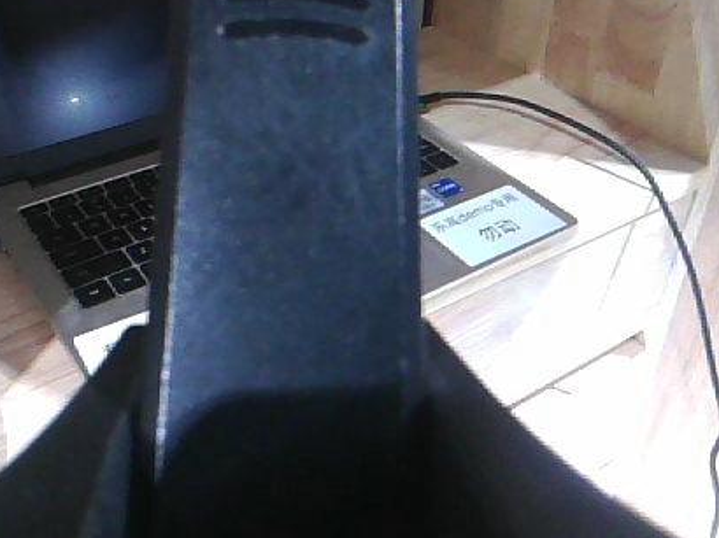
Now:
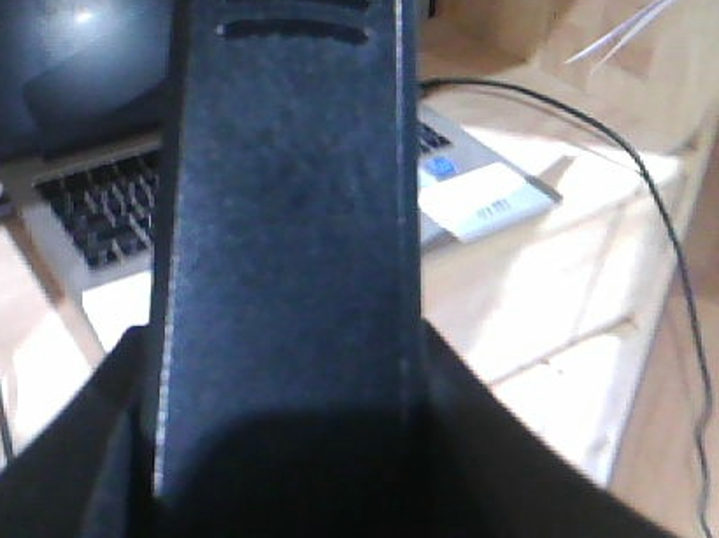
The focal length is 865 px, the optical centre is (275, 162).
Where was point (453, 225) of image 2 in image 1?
[460, 248]
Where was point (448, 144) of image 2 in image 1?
[452, 163]
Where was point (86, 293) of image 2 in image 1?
[77, 331]
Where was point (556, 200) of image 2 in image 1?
[568, 221]
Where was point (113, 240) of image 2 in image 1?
[105, 275]
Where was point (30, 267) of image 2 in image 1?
[17, 301]
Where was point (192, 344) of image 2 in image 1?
moved
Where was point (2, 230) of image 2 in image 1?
out of view
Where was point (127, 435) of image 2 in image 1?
on the gripper
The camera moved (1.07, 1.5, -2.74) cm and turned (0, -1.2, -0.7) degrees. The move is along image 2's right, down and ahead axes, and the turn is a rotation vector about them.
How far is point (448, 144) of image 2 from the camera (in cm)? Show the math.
Same point in image 1: (452, 163)
Lens distortion: small
With the camera's turn undone = (452, 163) rotated by (0, 1.2, 0.7) degrees = (471, 165)
Shift in x = 471 − 448 = 23 px
Pixels from centre = 471 − 275 = 196 px
Depth = (focal length × move right − pixels from centre × move ahead) ÷ shift = (865 × 1.07 − 196 × (-2.74)) ÷ 23 = (925.55 − (-537.04)) ÷ 23 = 1462.59 ÷ 23 = 63.6 cm
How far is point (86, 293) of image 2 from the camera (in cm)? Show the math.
Same point in image 1: (77, 331)
Lens distortion: small
With the camera's turn undone = (77, 331) rotated by (0, 1.2, 0.7) degrees = (94, 328)
Shift in y = 328 − 293 = 35 px
Pixels from centre = 328 − 162 = 166 px
Depth = (focal length × move down − pixels from centre × move ahead) ÷ shift = (865 × 1.5 − 166 × (-2.74)) ÷ 35 = (1297.5 − (-454.84)) ÷ 35 = 1752.34 ÷ 35 = 50.1 cm
